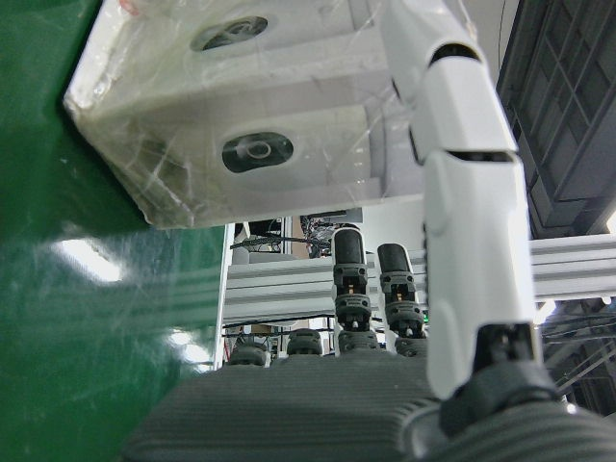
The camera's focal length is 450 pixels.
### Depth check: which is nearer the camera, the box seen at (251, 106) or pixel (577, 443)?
Pixel (577, 443).

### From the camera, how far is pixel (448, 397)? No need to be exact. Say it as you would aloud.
Nine centimetres.

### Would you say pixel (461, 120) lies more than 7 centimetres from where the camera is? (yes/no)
Yes.

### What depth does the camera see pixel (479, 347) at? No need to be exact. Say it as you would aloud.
Eight centimetres.

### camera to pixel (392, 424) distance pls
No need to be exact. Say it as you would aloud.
Nine centimetres.

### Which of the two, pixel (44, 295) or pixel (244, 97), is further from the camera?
Pixel (244, 97).

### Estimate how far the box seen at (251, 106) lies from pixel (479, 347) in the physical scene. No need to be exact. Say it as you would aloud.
Thirteen centimetres.

